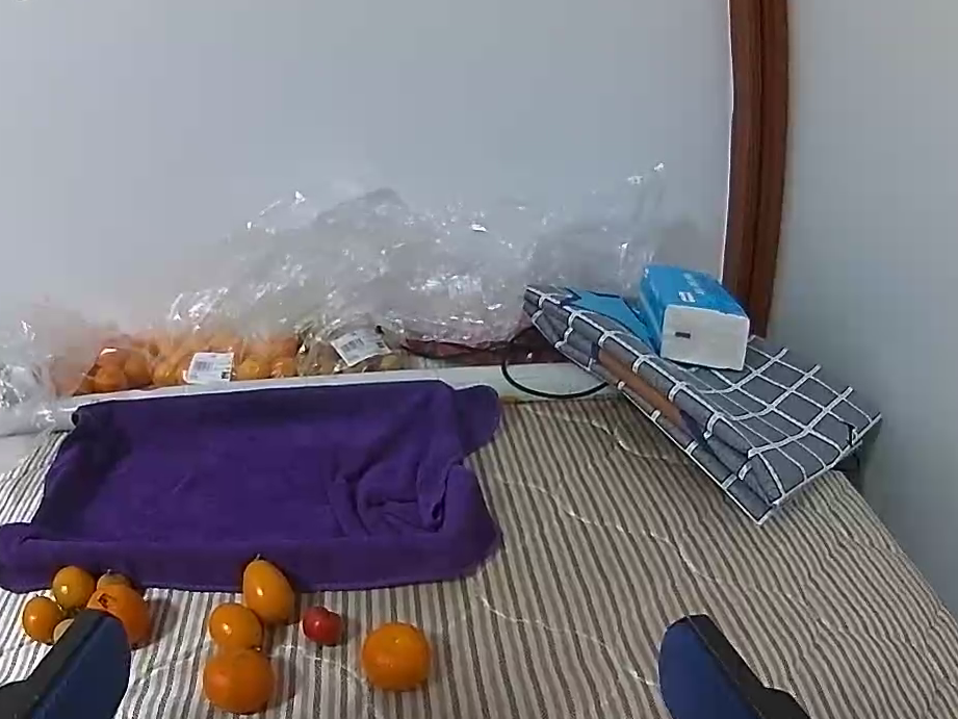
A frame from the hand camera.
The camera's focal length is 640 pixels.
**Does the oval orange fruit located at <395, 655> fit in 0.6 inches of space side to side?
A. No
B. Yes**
A.

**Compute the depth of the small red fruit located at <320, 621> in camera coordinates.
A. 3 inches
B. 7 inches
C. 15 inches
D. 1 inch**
C.

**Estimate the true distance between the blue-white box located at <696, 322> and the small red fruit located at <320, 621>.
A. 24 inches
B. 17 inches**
B.

